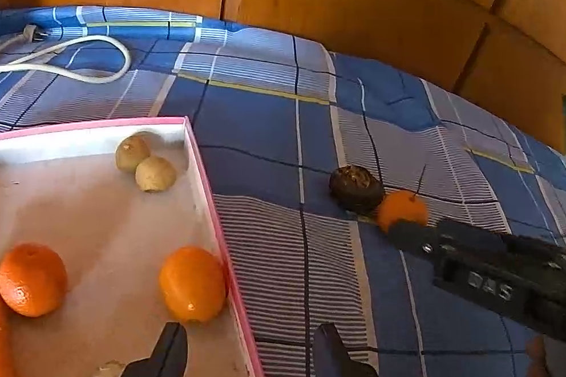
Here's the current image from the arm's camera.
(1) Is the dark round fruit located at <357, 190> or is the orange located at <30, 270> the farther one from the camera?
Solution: dark round fruit
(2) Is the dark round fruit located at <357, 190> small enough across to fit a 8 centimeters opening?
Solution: yes
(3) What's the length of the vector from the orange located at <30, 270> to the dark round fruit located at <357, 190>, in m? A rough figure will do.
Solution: 0.22
